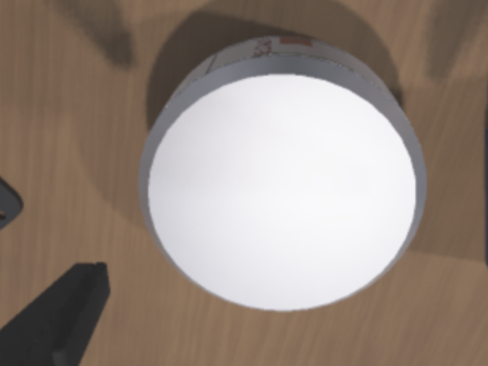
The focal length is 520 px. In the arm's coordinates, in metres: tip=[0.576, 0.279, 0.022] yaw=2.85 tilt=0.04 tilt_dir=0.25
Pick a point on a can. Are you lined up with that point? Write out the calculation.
Can: pixel (281, 175)
Where the gripper would land: (301, 200)
Error right in the picture: about -0.005 m
Error up in the picture: about 0.008 m
Picture right, in the arm's axes = (cos(yaw), sin(yaw)) = (cos(2.85), sin(2.85)) = (-0.958, 0.287)
Picture up, in the arm's axes = (-sin(yaw), cos(yaw)) = (-0.287, -0.958)
Move = error right * picture right + error up * picture up = -0.005 * (-0.958, 0.287) + 0.008 * (-0.287, -0.958) = (0.002, -0.009) m
Goal = tip + move = (0.576, 0.279) + (0.002, -0.009) = (0.578, 0.270) m
Length of the move = sqrt(0.002^2 + (-0.009)^2) = 0.009 m
Lined up (within 0.02 m)? 0.009 < 0.02, so yes
